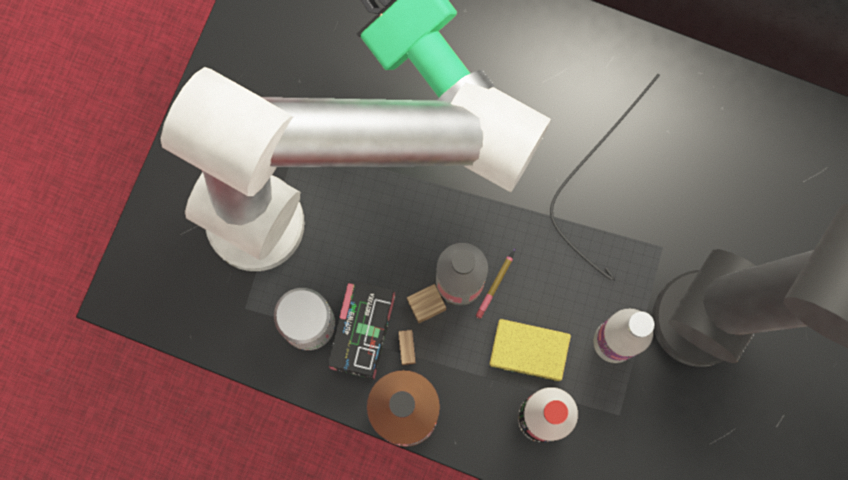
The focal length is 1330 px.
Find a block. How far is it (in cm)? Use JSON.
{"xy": [426, 303], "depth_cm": 183.3}
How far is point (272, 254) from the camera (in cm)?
184.1
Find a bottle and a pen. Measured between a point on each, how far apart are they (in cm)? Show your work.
Bottle: pixel (403, 408), depth ≈ 153.2 cm
Pen: pixel (495, 285), depth ≈ 186.0 cm
Offset in the image plane ≈ 18.0 cm
Depth offset = 186.0 - 153.2 = 32.8 cm
Distance = √(offset in the image plane² + depth offset²) = √(18.0² + 32.8²) = 37.4 cm
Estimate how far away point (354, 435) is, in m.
2.652
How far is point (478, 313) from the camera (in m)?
1.854
